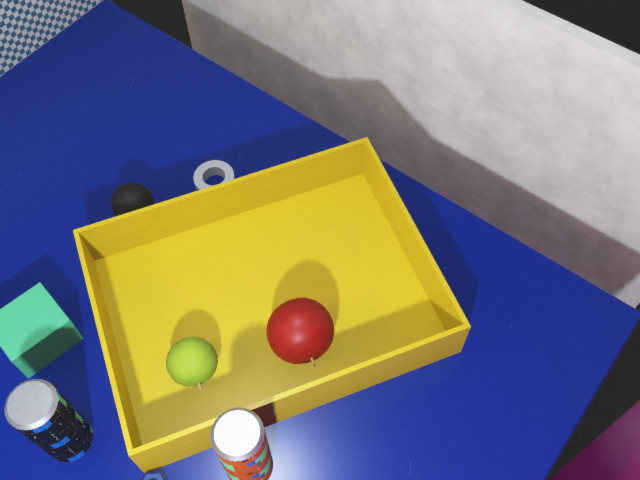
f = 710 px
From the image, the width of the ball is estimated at 2.0 inches.
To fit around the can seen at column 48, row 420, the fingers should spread 2.0 inches.
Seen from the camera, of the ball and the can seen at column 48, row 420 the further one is the ball.
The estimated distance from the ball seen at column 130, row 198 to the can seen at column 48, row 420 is 12.9 inches.
